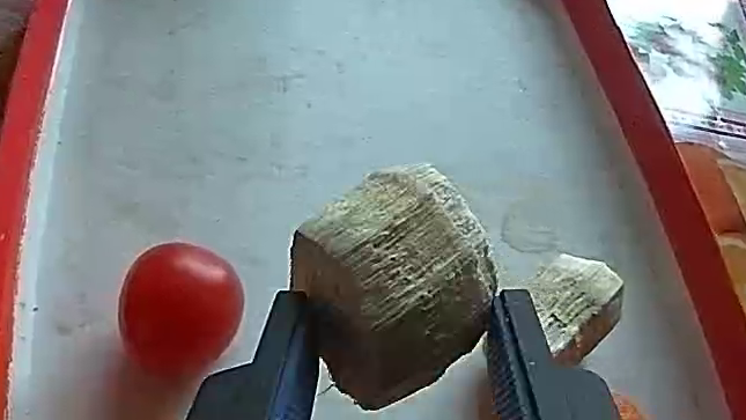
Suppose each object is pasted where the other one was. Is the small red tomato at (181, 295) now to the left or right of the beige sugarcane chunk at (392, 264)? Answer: right
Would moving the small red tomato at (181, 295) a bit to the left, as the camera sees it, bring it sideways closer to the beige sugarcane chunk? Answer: no
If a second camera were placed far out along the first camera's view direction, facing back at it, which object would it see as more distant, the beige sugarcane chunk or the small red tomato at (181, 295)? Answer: the beige sugarcane chunk
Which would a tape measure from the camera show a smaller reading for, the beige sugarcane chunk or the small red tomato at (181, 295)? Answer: the beige sugarcane chunk
